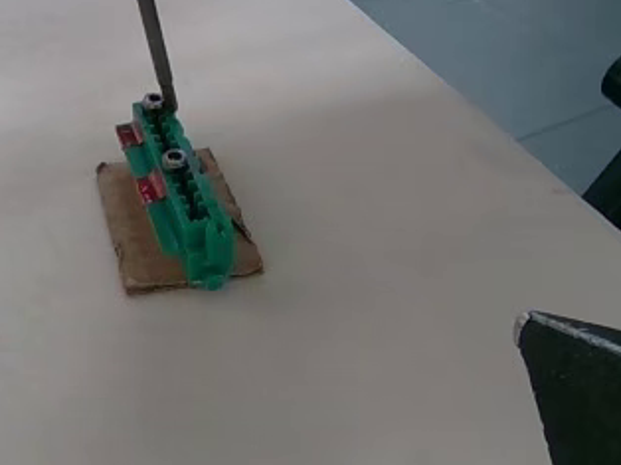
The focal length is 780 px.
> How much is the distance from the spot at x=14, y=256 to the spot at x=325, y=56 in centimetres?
10.7
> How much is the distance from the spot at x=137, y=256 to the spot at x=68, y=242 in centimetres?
1.8
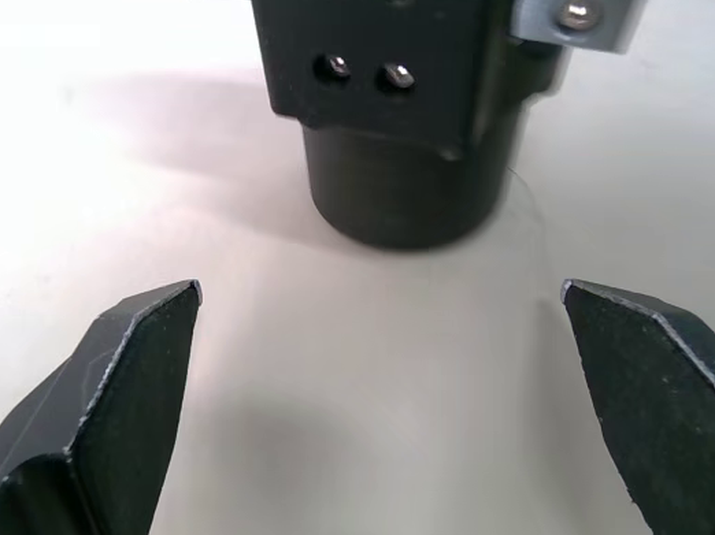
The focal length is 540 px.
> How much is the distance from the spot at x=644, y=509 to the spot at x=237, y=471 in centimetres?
6.2
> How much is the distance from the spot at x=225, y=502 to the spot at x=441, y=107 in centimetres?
6.9
